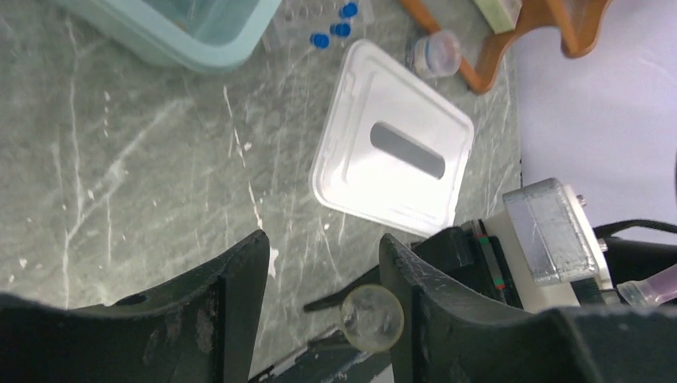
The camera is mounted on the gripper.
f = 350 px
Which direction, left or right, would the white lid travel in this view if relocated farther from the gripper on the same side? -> Right.
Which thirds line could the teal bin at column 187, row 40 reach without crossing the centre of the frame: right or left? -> Left.
